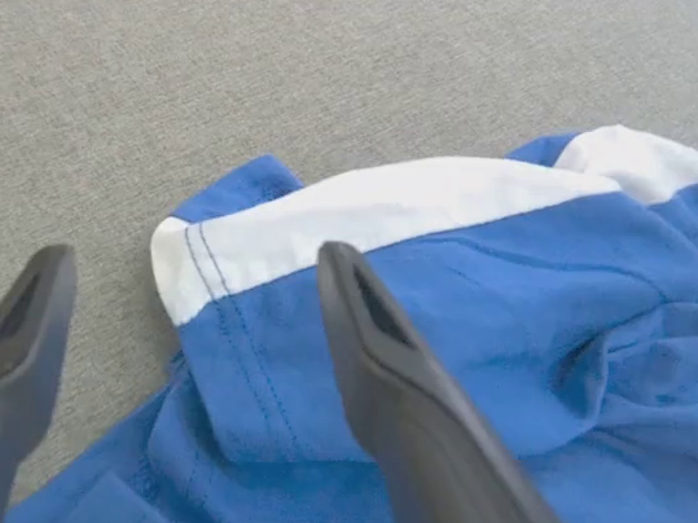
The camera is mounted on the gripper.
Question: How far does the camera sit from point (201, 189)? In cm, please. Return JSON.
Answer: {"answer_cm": 22.2}

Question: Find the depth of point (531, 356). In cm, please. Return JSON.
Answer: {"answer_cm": 19.2}

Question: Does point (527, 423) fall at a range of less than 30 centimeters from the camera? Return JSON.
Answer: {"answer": true}

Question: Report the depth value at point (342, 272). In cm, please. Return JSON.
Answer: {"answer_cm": 10.8}

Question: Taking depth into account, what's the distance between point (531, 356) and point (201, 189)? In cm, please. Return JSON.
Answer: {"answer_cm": 11.5}

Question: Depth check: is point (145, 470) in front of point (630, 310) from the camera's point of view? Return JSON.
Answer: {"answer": true}

